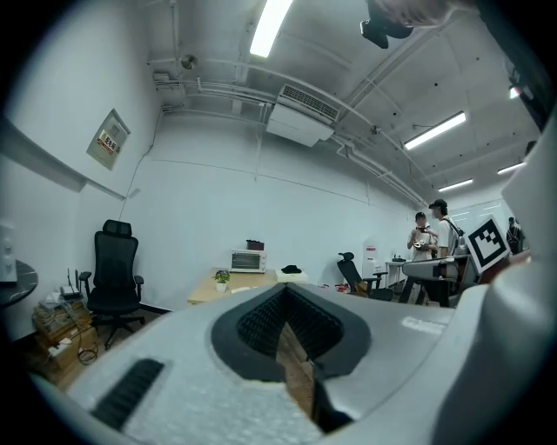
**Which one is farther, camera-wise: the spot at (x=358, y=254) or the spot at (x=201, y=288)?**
The spot at (x=358, y=254)

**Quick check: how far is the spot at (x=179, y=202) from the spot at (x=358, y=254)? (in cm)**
311 cm

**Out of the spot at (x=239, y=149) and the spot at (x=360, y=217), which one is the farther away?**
The spot at (x=360, y=217)

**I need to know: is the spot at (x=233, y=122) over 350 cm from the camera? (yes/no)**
No

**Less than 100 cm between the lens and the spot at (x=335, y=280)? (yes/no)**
No

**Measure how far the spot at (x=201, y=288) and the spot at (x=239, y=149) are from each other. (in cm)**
191 cm

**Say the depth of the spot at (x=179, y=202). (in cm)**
146 cm

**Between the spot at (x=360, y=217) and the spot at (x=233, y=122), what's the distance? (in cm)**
303 cm

